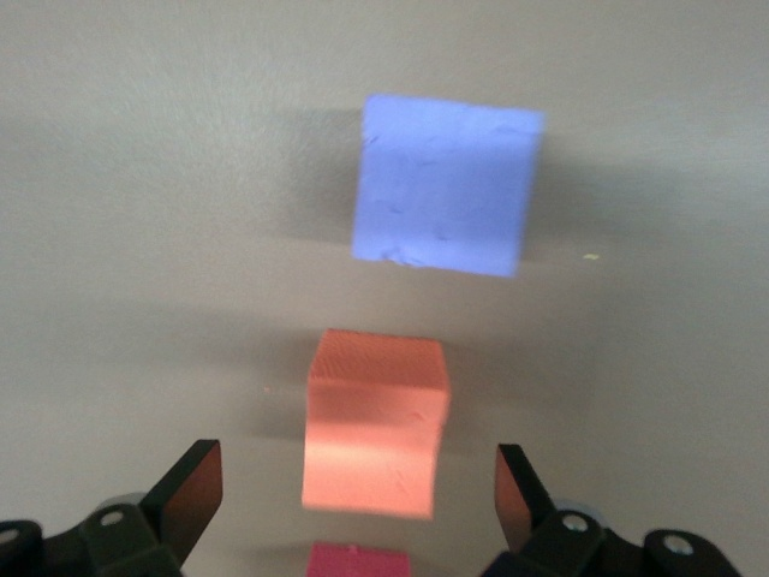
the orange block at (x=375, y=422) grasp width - 5.7 cm
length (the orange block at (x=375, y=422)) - 8.3 cm
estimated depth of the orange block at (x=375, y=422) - 19.5 cm
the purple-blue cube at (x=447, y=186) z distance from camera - 16.8 cm
